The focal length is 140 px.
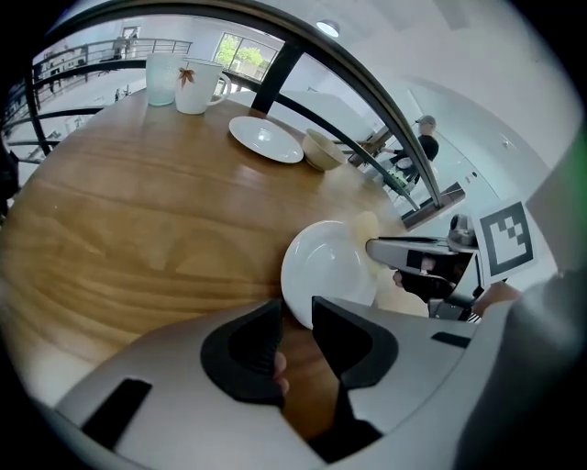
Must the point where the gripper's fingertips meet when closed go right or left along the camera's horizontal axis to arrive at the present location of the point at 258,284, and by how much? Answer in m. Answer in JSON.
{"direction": "left", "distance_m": 0.043}

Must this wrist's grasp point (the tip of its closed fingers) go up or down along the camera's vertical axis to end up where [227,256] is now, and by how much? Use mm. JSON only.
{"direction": "up", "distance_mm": 35}

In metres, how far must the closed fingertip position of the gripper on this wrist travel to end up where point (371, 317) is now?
0.06

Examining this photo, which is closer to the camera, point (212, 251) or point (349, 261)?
point (212, 251)

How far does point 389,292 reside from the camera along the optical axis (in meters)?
0.22

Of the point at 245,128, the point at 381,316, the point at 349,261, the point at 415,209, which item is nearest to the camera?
the point at 381,316

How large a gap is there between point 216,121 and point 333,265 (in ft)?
1.00

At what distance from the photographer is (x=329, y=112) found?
4.671 ft

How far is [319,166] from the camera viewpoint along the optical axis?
0.881ft

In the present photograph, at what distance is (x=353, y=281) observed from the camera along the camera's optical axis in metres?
0.17

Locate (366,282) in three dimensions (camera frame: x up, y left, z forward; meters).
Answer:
(-0.063, -0.091, 0.170)

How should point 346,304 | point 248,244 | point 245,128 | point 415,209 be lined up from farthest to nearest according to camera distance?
point 415,209
point 245,128
point 248,244
point 346,304

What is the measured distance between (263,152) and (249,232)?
0.15 m

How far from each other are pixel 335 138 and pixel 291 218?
2208 mm

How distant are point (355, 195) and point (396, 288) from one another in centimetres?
24.3

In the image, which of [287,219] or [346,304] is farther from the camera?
[287,219]

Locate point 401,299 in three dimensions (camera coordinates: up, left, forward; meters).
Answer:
(-0.134, -0.214, 0.235)

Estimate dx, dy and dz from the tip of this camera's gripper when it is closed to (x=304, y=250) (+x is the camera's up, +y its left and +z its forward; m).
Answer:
(0.038, 0.001, 0.034)

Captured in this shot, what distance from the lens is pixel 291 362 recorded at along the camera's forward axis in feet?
0.31

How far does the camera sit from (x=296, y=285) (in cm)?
12.5

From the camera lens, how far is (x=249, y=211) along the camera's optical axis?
5.67 inches

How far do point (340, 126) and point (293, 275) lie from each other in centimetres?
225.8

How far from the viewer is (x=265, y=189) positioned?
0.564 ft

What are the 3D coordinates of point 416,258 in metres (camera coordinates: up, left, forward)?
(-0.024, -0.123, 0.117)

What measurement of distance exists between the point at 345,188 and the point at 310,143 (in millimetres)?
139

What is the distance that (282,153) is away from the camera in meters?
0.23

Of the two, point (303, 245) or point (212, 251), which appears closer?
point (212, 251)
